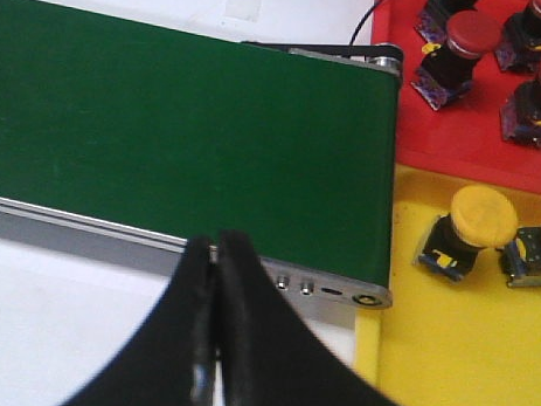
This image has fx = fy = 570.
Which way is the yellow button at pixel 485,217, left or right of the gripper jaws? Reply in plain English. To bring the tool in line with the yellow button at pixel 485,217, nudge it right.
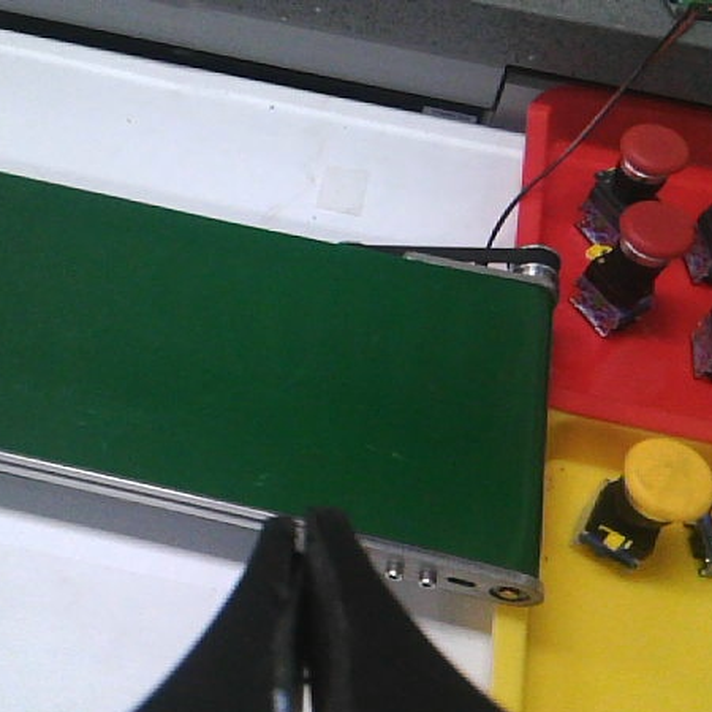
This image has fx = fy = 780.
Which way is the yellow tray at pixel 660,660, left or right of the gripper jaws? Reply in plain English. To bring the tool in line with the yellow tray at pixel 660,660, nudge it right.
